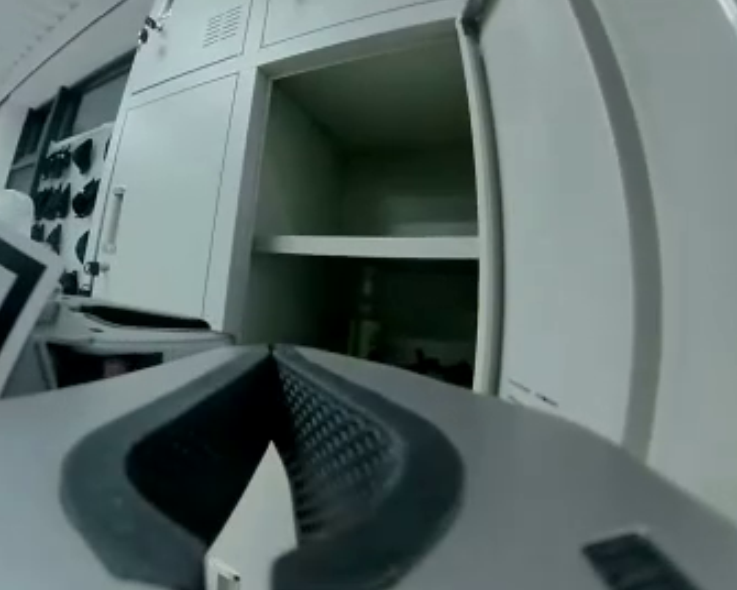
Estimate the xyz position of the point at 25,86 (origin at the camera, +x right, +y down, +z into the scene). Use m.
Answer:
(-3.324, -1.817, 1.669)

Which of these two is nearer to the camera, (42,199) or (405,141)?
(405,141)

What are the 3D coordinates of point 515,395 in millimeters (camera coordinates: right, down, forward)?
(104, 73, 246)

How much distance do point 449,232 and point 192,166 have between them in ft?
1.58

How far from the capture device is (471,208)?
63.6cm

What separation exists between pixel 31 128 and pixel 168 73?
3.83 metres

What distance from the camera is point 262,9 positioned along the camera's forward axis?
318mm

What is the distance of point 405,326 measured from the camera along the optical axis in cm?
66.1

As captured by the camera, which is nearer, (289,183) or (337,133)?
(289,183)

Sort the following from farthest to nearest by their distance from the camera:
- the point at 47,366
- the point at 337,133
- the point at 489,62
1. the point at 337,133
2. the point at 489,62
3. the point at 47,366

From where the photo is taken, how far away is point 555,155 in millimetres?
182

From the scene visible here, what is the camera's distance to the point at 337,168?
62.8 centimetres

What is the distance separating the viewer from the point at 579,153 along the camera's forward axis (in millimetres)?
155

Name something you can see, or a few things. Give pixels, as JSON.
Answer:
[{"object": "locker door", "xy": [676, 179]}]

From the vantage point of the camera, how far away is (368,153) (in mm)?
661

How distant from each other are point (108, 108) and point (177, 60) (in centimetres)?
228.0

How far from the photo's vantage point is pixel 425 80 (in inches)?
14.52

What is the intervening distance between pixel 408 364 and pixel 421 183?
1.143 ft
